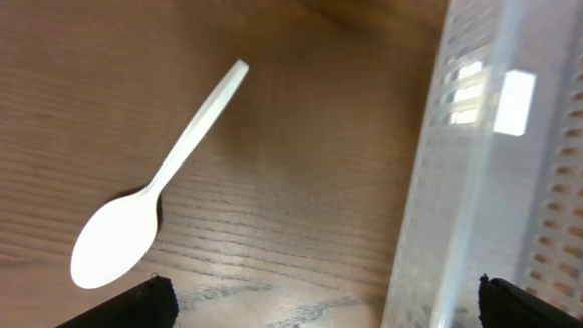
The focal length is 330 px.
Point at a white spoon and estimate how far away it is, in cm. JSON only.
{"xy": [116, 235], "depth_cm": 20.9}
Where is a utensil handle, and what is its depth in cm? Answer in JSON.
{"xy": [215, 103], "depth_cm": 21.1}
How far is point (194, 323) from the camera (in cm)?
22.5
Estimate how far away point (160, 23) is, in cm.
20.0
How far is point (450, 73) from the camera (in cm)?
23.2
